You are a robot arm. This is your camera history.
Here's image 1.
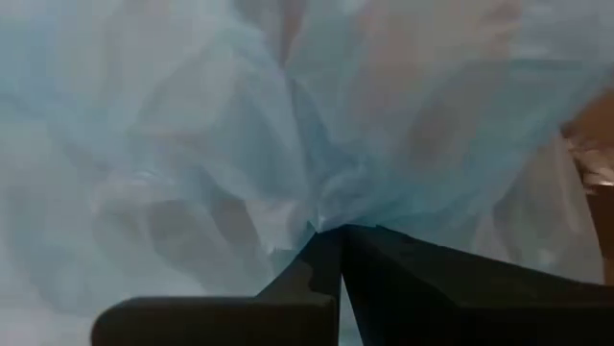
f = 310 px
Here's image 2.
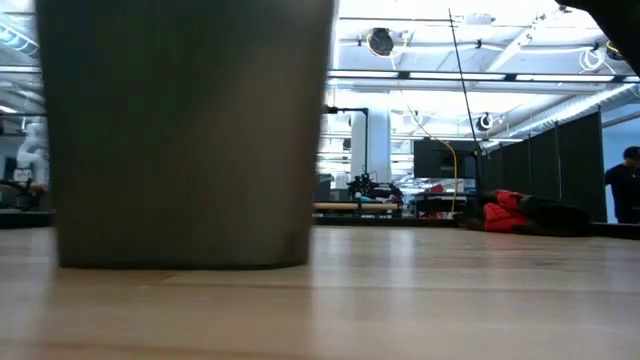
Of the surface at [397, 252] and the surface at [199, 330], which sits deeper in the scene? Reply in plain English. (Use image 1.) The surface at [397, 252] is further away.
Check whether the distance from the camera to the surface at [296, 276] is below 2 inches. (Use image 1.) no
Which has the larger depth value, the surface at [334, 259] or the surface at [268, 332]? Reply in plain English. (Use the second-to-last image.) The surface at [334, 259] sits farther back.
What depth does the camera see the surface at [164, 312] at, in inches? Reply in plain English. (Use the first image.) Approximately 1.4 inches.
